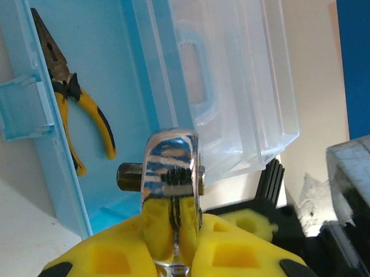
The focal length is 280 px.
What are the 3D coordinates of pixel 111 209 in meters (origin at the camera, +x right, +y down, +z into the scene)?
(-0.078, 0.076, 0.298)

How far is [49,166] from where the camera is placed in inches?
9.18

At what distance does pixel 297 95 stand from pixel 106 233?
2.216 feet

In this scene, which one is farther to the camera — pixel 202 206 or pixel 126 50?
pixel 202 206

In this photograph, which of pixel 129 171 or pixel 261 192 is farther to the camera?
pixel 261 192

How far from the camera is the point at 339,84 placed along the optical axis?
615mm

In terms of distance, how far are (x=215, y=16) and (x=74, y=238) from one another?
1.272 feet

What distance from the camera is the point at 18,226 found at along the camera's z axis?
243mm

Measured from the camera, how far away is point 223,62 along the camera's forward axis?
473 mm

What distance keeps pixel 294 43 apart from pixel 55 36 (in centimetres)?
55.2

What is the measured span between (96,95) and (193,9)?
8.99 inches

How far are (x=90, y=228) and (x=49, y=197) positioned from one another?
7.3 cm

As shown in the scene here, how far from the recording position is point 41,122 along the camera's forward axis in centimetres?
19.9

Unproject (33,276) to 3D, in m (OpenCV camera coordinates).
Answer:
(-0.139, 0.126, 0.252)

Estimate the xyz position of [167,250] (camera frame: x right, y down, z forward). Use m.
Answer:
(-0.005, 0.028, 0.071)

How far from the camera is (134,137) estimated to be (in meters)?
0.337

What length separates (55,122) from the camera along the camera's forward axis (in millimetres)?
198

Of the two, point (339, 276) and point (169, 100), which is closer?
point (339, 276)

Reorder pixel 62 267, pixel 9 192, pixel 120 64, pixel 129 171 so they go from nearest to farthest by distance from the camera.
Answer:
pixel 62 267
pixel 129 171
pixel 9 192
pixel 120 64

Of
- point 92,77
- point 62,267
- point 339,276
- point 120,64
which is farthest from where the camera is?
point 120,64

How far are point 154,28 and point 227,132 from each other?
0.814 ft

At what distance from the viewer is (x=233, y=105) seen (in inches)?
19.29

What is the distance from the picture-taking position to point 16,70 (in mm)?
230
